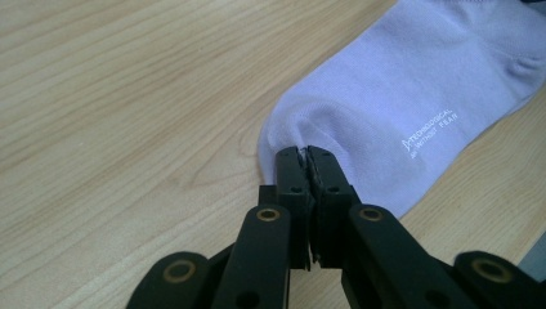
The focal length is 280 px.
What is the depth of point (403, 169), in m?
0.126
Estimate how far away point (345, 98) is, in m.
0.140
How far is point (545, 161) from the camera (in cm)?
15.5
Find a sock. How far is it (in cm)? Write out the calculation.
Position in the image: (441, 70)
Opposite edges: (353, 43), (455, 155)
Size in pixels = sqrt((455 - 353)^2 + (155 - 43)^2) = 151 px
Physical size: about 8.4 cm
Depth = focal length * physical size / size in pixels = 280 * 8.4 / 151 = 15.6 cm
